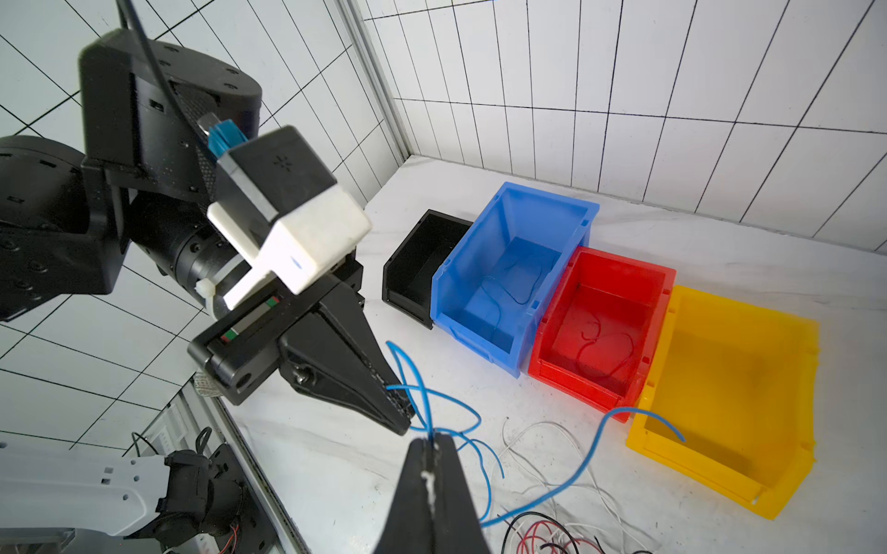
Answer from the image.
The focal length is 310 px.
Query: Can I get the width of the blue bin seen at (494,281)?
Result: Maybe 15.4 cm.
Query: How much does the blue bin seen at (494,281) measure along its longest side?
Result: Approximately 24.8 cm.
